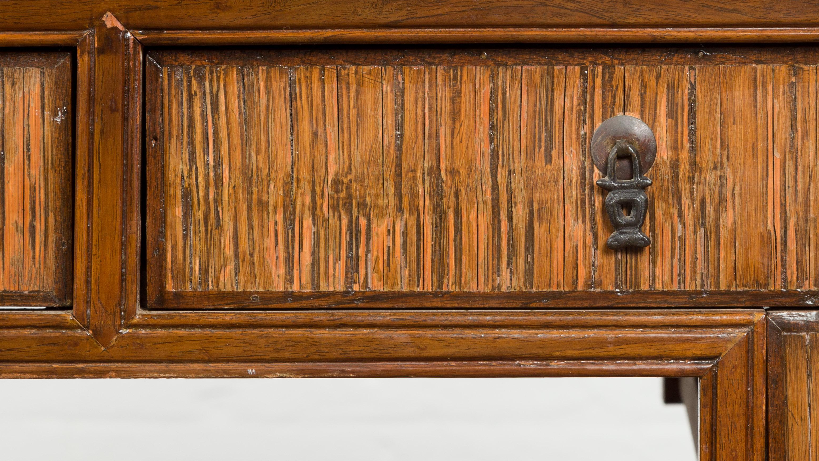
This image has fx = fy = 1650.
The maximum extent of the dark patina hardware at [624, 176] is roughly 6.4 centimeters.
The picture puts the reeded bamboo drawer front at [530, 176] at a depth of 80.9 centimeters.
